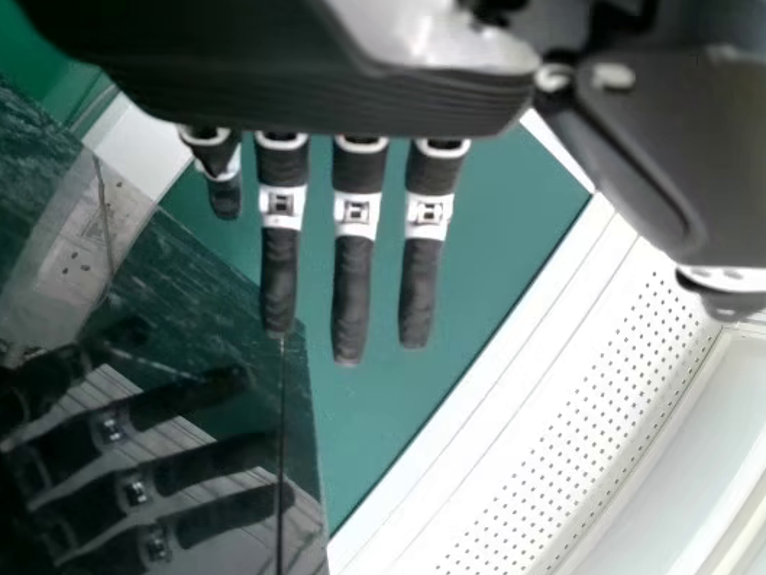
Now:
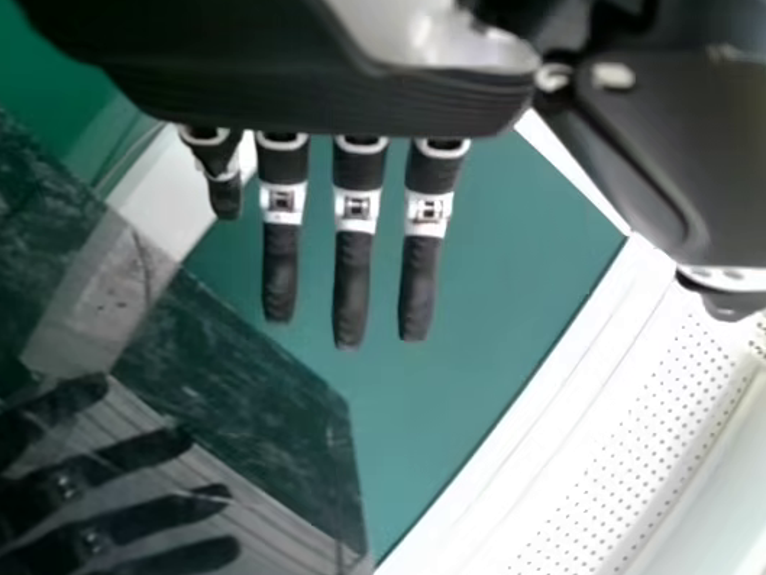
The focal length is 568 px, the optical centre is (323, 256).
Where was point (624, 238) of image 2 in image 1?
[590, 195]
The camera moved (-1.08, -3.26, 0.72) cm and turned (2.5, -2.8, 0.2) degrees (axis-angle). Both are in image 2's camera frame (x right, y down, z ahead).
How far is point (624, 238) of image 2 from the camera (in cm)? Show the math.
Same point in image 1: (590, 195)
Lens distortion: too large to triangulate
Estimated depth ≈ 75.5 cm
